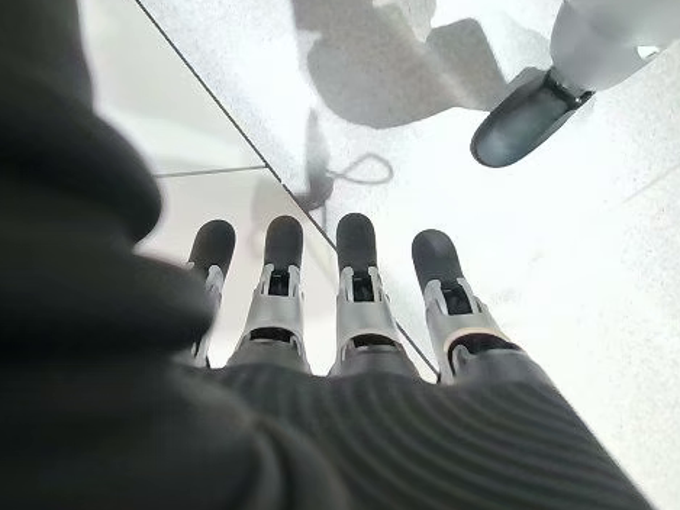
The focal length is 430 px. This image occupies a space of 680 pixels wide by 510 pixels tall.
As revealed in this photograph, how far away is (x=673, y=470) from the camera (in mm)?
563

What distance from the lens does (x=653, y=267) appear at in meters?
0.516

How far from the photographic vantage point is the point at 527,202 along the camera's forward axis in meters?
0.519

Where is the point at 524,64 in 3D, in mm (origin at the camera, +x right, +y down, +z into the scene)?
(193, -204, 482)

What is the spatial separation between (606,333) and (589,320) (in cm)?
2.3

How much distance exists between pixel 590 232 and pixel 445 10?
0.292 metres

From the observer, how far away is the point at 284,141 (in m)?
0.536

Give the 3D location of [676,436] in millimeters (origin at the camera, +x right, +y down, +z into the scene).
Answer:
(384, 209, 555)

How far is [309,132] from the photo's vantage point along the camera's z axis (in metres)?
0.529

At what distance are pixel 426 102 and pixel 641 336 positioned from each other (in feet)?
1.172

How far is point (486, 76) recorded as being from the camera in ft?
1.605

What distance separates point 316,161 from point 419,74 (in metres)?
0.153

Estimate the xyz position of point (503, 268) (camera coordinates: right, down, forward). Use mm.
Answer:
(190, 15, 540)

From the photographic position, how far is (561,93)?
1.445ft

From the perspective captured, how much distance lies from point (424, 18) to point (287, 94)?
174 mm

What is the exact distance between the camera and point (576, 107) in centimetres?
45.2

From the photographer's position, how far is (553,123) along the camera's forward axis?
0.463 metres

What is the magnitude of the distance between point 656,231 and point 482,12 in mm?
299
